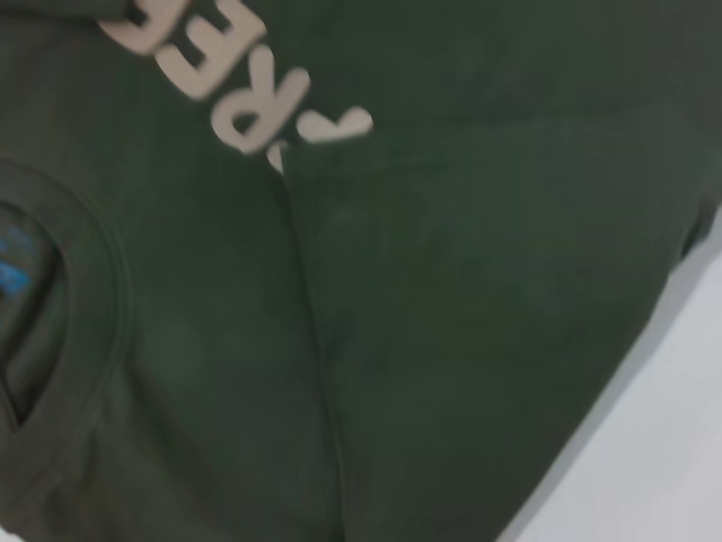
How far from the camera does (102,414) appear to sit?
0.287m

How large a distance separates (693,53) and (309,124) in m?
0.195

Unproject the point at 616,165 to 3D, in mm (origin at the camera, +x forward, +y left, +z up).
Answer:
(323, -117, 51)

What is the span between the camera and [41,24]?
35.3 centimetres

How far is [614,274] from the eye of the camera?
11.97 inches

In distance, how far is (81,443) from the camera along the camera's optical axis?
0.932ft

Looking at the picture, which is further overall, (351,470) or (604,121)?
(604,121)

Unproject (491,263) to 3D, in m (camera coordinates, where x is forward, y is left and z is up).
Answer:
(0.306, -0.056, 0.004)

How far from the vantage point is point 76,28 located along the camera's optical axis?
35.2 cm

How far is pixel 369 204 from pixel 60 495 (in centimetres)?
17.8

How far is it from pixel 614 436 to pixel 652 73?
0.588 ft

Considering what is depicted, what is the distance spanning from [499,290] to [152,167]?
0.171 meters

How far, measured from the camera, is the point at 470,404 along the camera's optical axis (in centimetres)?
28.6

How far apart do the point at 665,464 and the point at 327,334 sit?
0.148 metres

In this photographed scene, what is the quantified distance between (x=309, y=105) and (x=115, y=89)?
0.313 feet

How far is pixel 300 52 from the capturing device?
1.127 feet

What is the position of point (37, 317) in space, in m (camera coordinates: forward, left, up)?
(0.303, 0.145, -0.020)

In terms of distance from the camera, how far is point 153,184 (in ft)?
1.051

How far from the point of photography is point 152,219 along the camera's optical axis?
0.315 meters
